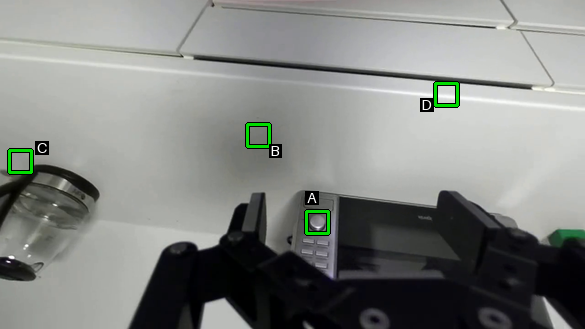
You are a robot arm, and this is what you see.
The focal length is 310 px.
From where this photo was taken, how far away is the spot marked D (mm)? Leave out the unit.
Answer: 453
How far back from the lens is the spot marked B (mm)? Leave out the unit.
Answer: 563
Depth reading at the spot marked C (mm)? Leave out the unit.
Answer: 743
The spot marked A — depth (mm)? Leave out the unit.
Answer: 604
